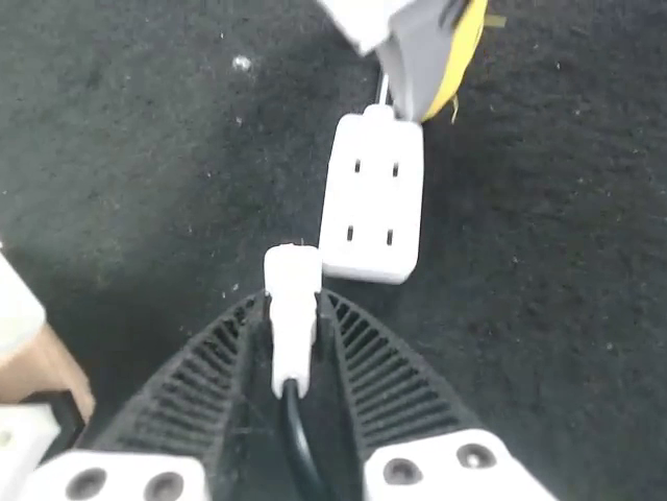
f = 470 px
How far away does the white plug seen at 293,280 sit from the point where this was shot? Around 12.4 cm
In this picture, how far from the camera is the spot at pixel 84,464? Around 7.3 cm
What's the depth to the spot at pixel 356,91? Around 17.1 cm
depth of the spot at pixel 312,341 Around 12.1 cm
